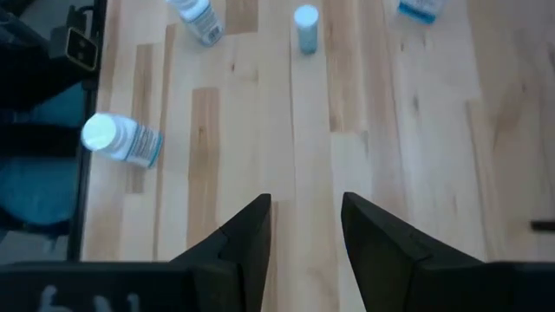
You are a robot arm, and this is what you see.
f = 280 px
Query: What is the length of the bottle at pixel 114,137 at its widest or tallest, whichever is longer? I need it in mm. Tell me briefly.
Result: Roughly 85 mm at its longest.
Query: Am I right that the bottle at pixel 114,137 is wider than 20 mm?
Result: Yes.
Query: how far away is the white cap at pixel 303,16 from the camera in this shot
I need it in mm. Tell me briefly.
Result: Roughly 303 mm.
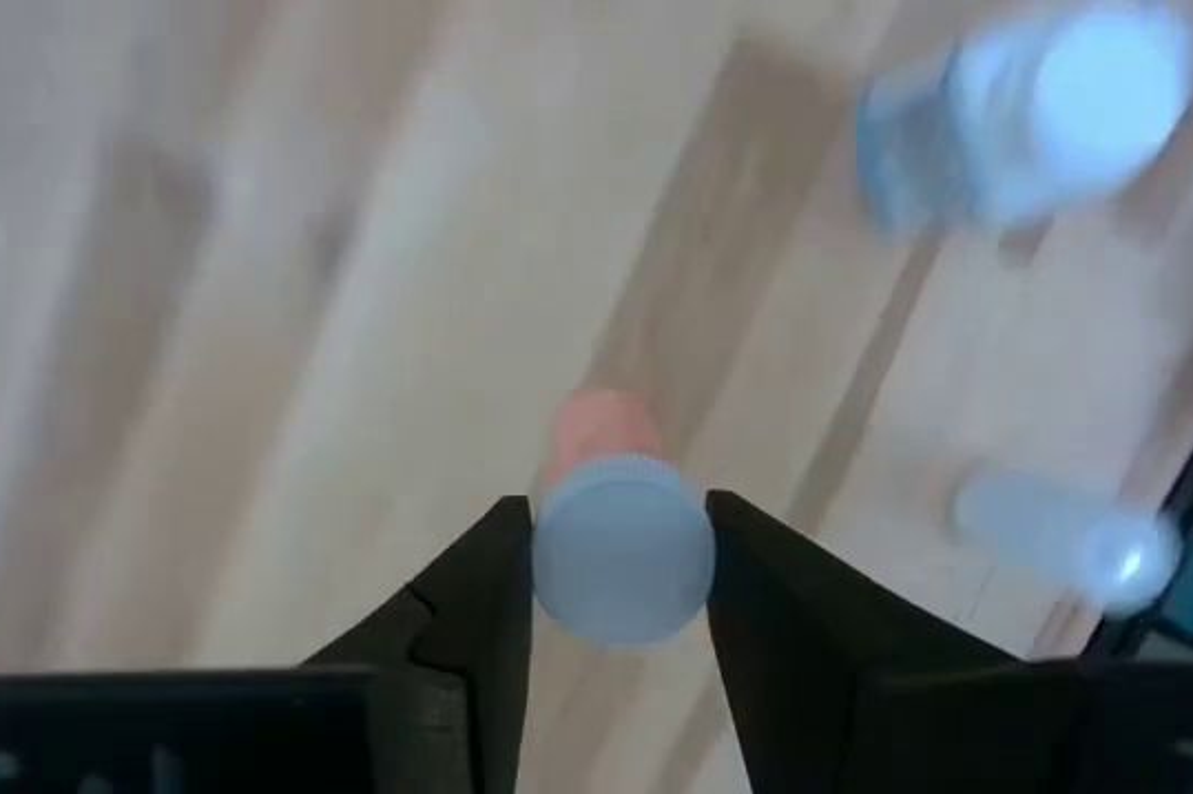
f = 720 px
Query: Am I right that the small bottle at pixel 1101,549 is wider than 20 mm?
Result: Yes.
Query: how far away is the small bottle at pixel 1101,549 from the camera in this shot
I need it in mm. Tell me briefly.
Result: Roughly 213 mm.
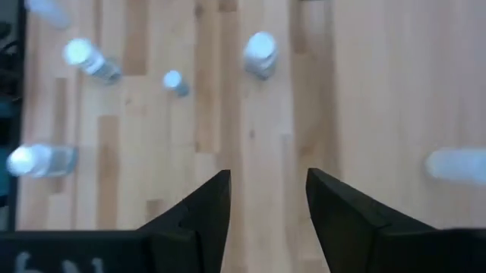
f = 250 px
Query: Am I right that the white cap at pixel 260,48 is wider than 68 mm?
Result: No.
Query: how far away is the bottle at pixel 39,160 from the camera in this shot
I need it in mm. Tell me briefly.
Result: Roughly 367 mm.
